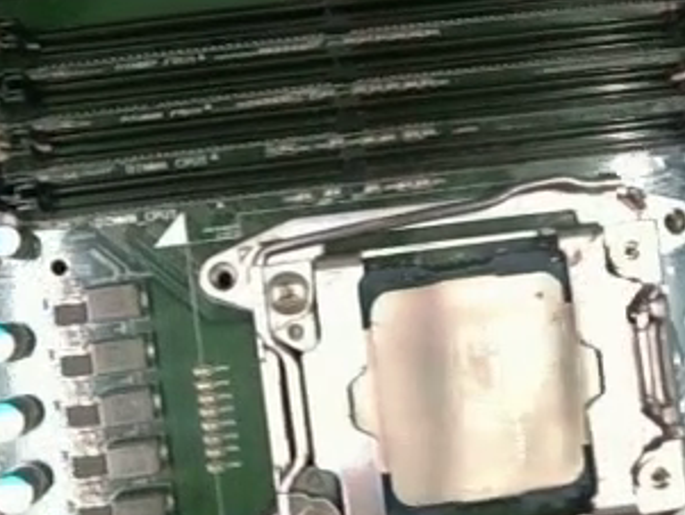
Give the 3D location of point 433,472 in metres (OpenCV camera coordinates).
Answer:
(0.018, 0.043, 0.177)

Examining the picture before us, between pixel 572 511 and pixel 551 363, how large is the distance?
31mm

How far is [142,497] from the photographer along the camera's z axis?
0.17 metres

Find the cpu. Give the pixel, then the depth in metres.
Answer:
(483,399), 0.178 metres

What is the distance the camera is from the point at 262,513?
0.596 feet

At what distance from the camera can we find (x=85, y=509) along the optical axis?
7.05 inches

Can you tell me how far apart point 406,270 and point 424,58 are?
0.145ft

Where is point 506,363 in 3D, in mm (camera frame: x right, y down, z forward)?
(33, 21, 179)

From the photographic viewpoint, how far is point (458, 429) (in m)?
0.18

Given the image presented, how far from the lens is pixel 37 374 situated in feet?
0.59

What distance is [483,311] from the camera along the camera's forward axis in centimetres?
17.9

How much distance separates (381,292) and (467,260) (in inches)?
0.73

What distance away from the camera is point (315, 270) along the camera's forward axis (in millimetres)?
180

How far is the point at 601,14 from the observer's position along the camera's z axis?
190mm

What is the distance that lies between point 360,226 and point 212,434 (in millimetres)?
52
